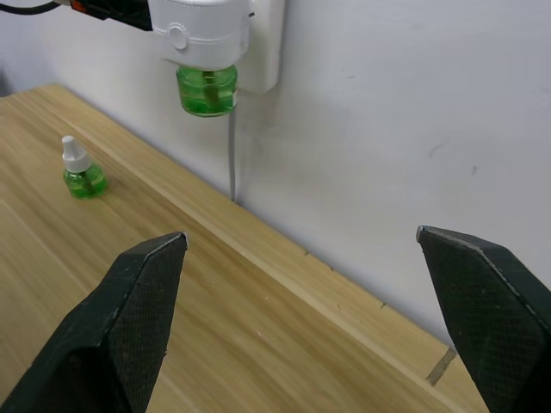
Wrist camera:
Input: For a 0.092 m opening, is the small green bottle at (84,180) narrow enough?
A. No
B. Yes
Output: B.
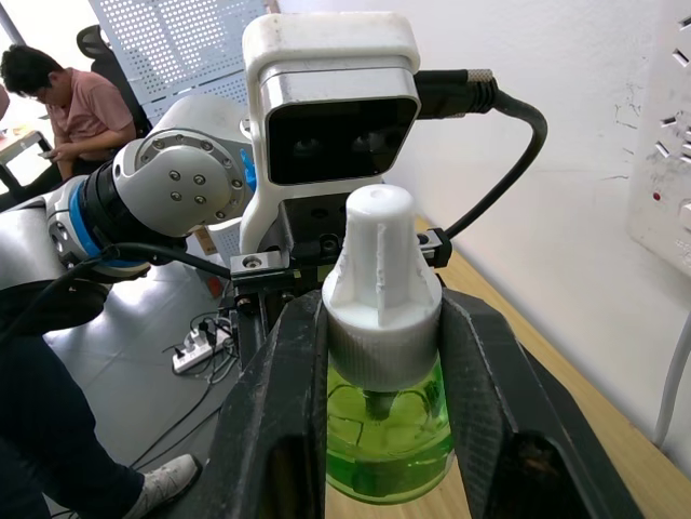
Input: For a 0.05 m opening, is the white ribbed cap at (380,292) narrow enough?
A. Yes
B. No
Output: A.
